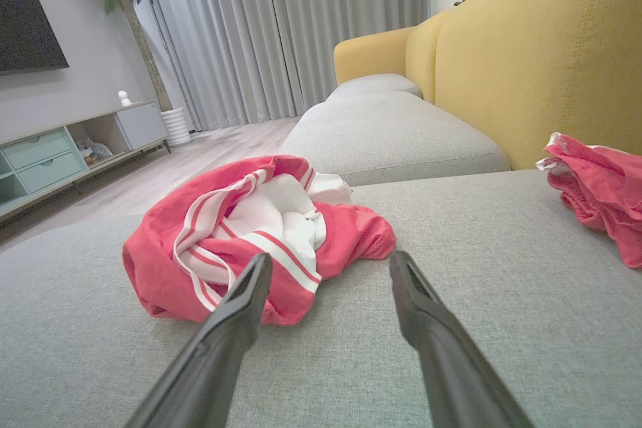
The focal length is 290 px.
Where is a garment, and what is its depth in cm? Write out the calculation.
Location: (261, 205)
Edge pixels: (154, 316), (340, 179)
Size in pixels = √((340 − 154)² + (316 − 179)²) = 231 px
Physical size ≈ 20.1 cm
Depth = focal length × physical size ÷ size in pixels = 290 × 20.1 ÷ 231 = 25.2 cm
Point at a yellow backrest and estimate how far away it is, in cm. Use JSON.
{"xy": [584, 69], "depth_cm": 44.3}
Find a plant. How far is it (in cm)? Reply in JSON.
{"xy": [148, 54], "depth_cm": 284.2}
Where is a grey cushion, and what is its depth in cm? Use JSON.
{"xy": [375, 138], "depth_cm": 69.9}
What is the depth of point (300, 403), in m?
0.17
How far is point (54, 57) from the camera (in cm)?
209.4
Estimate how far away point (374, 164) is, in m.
0.63
